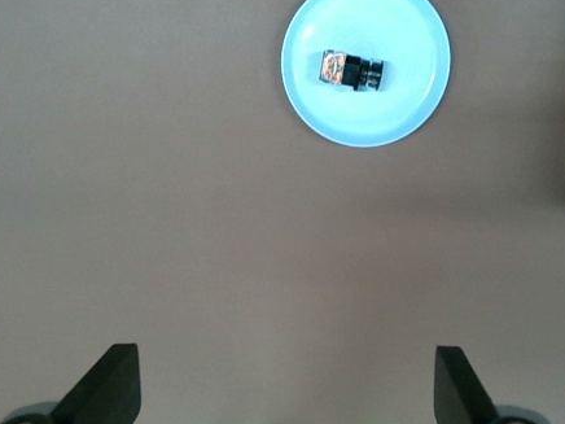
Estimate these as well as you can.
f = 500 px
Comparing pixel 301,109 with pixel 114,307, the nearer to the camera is pixel 301,109.
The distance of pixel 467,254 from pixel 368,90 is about 239 millimeters.
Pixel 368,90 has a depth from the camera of 561 millimeters.
